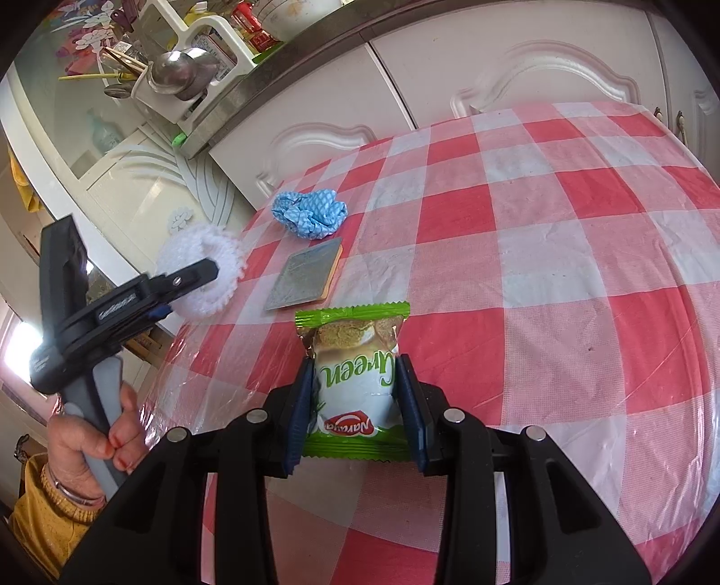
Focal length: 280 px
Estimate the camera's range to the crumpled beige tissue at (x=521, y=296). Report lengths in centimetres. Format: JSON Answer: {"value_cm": null}
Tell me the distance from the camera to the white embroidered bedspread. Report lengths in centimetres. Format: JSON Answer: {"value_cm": null}
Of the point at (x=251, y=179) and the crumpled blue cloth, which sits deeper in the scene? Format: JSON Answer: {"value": "point at (x=251, y=179)"}
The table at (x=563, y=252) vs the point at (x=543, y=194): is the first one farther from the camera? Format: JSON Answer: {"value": false}
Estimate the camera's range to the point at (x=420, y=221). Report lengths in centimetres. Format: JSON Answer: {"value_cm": 19.4}
